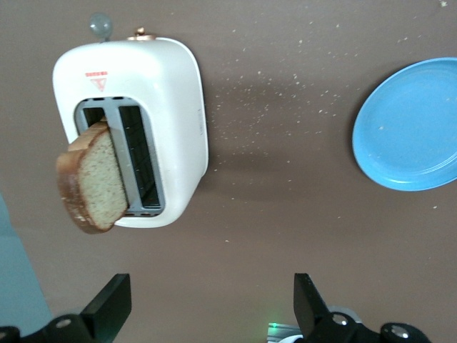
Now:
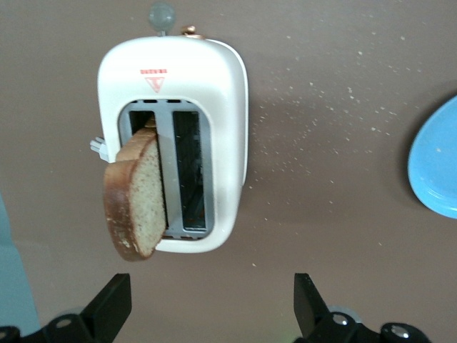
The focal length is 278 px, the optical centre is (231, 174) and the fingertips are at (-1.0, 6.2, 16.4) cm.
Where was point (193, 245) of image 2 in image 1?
[151, 221]
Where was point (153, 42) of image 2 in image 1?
[95, 49]
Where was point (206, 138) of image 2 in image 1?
[149, 128]
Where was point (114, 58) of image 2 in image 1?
[63, 64]
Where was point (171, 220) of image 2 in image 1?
[131, 200]
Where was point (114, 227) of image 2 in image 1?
[68, 204]
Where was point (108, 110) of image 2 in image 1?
[64, 108]
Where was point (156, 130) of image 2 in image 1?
[107, 123]
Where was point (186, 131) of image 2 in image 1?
[137, 123]
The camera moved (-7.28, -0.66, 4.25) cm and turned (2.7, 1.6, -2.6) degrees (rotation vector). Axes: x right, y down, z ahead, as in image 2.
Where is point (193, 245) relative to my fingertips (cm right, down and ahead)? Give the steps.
In image 1: (151, 221)
Lens distortion: small
With the camera's turn undone = (151, 221) rotated by (-2.7, -1.6, 2.6) degrees = (139, 231)
Shift in x = 139 - 193 = -54 px
Pixels from centre = 139 - 231 = -92 px
Depth = (focal length × move right - pixels from centre × move ahead) / shift = (278 × (-7.28) - (-92) × 4.25) / (-54) = (-2023.84 - (-391)) / (-54) = -1632.84 / (-54) = 30.2 cm
Right of the camera = (x - centre x) × depth / focal length = (193 - 231) × 30.2 / 278 = -4.1 cm
Down from the camera = (y - centre y) × depth / focal length = (245 - 174) × 30.2 / 278 = 7.7 cm
From the fingertips = (right, down, depth) - fingertips = (-4.1, 7.7, 30.2) - (-1.0, 6.2, 16.4) = (-3.1, 1.5, 13.8) cm
Between the fingers? no
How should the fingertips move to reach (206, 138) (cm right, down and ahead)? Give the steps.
In image 1: (149, 128)
Lens distortion: small
With the camera's turn undone = (149, 128) rotated by (-2.7, -1.6, 2.6) degrees = (143, 137)
Shift in x = 143 - 206 = -63 px
Pixels from centre = 143 - 231 = -88 px
Depth = (focal length × move right - pixels from centre × move ahead) / shift = (278 × (-7.28) - (-88) × 4.25) / (-63) = (-2023.84 - (-374)) / (-63) = -1649.84 / (-63) = 26.2 cm
Right of the camera = (x - centre x) × depth / focal length = (206 - 231) × 26.2 / 278 = -2.4 cm
Down from the camera = (y - centre y) × depth / focal length = (138 - 174) × 26.2 / 278 = -3.4 cm
From the fingertips = (right, down, depth) - fingertips = (-2.4, -3.4, 26.2) - (-1.0, 6.2, 16.4) = (-1.4, -9.6, 9.8) cm
Between the fingers? no
